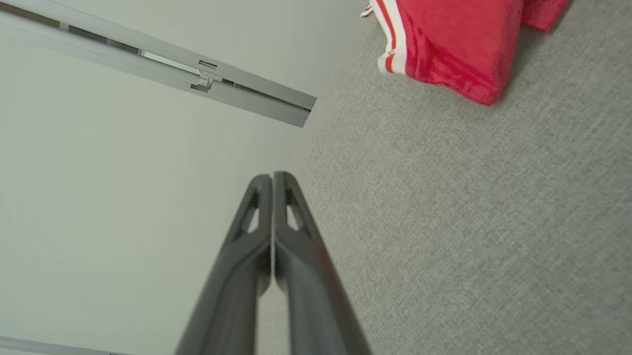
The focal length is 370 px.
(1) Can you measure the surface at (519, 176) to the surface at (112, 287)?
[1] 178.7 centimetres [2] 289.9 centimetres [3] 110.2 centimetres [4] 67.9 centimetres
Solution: [3]
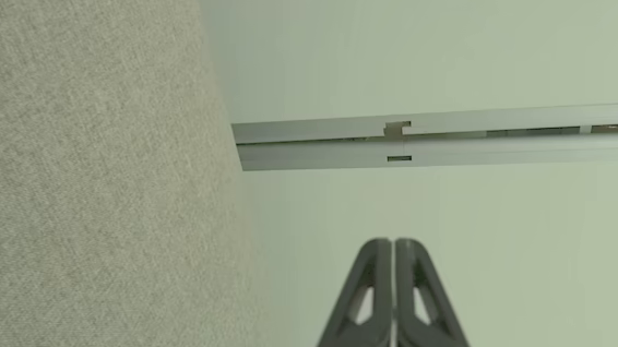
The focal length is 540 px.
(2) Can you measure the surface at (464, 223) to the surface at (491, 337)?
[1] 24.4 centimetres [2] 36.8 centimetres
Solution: [1]
